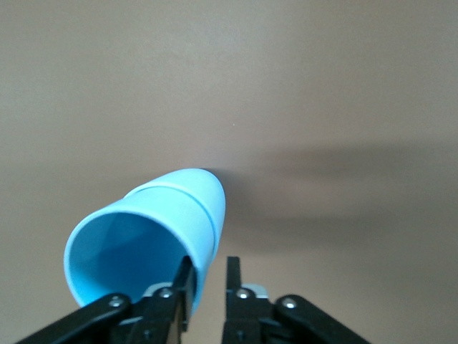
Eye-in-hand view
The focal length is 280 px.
how far should the hand go to the side and up or down to be in front of the light-blue cup
a. right: 0.064 m and up: 0.001 m
b. left: 0.064 m and up: 0.001 m
b. left: 0.064 m and up: 0.001 m

How far in front of the tool tip does the light-blue cup sit along the approach axis, ignoring sideways offset?
a. 0.039 m
b. 0.058 m
c. 0.026 m
d. 0.017 m
a. 0.039 m

